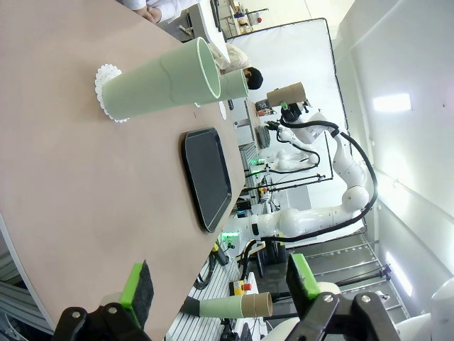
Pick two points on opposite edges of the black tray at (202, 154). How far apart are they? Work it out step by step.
Actual size: about 27.7 cm
Edges: (196, 131), (218, 222)
Size in pixels = sqrt((218 - 196)^2 + (222 - 131)^2) = 94 px
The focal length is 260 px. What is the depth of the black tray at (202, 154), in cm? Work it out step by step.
Depth = focal length * actual size / size in pixels = 260 * 27.7 / 94 = 76.6 cm
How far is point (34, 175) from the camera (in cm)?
20.3
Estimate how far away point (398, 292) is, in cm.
322.4
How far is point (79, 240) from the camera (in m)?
0.247
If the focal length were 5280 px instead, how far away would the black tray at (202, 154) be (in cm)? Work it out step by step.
Depth = focal length * actual size / size in pixels = 5280 * 27.7 / 94 = 1555.9 cm
